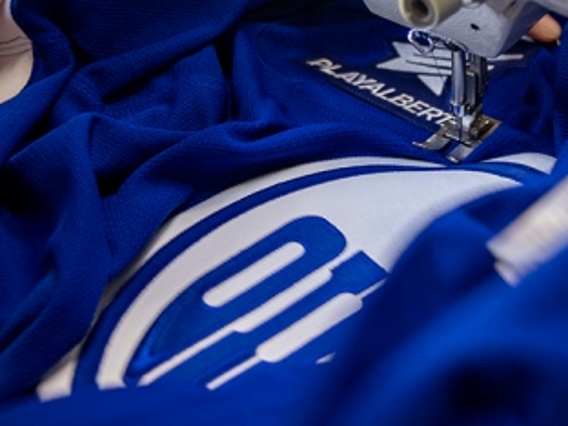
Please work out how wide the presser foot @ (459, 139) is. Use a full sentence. The width of the presser foot @ (459, 139) is 16 mm.
